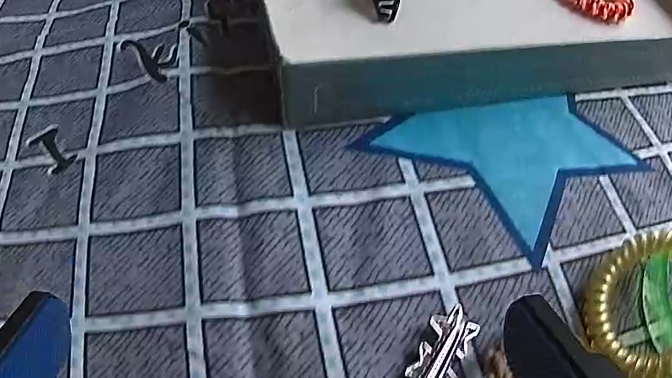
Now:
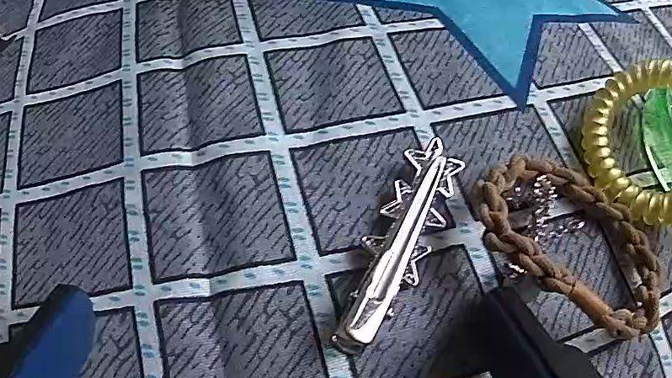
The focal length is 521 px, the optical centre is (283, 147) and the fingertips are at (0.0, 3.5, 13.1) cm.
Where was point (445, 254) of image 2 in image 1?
out of view
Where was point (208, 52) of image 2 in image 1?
[262, 204]
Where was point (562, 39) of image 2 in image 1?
[582, 195]
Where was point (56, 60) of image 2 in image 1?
[117, 190]
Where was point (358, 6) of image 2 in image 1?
[399, 160]
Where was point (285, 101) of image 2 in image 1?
[330, 260]
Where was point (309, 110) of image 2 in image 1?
[350, 270]
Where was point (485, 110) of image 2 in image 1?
[504, 273]
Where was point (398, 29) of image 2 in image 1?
[434, 188]
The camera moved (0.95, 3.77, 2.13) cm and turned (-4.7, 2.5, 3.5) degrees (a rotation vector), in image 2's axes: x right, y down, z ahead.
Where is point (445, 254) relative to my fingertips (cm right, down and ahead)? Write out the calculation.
In image 1: out of view, so can't triangulate
Estimated depth ≈ 12.8 cm
Right of the camera ≈ 4.2 cm
Down from the camera ≈ 2.8 cm
From the fingertips = (right, down, depth) - fingertips = (4.2, 2.8, 12.8) - (0.0, 3.5, 13.1) = (4.2, -0.7, -0.3) cm
Is that point where the fingertips would close? maybe
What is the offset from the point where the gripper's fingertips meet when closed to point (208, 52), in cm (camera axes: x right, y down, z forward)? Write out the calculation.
In image 1: (262, 204)
Lens distortion: small
With the camera's turn undone = (262, 204) rotated by (4.7, -2.5, -3.5) degrees = (242, 163)
Disparity in y = 163 - 52 = 111 px
Pixels from centre = 163 - 147 = 16 px
Depth = (focal length * move down - pixels from centre * move ahead) / disparity = (521 * 3.77 - 16 * 2.13) / 111 = (1964.17 - 34.08) / 111 = 1930.09 / 111 = 17.4 cm
Right of the camera = (x - centre x) * depth / focal length = (208 - 283) * 17.4 / 521 = -2.5 cm
Down from the camera = (y - centre y) * depth / focal length = (52 - 147) * 17.4 / 521 = -3.2 cm
From the fingertips = (right, down, depth) - fingertips = (-2.5, -3.2, 17.4) - (0.0, 3.5, 13.1) = (-2.5, -6.7, 4.3) cm
Is that point where the fingertips would close? no
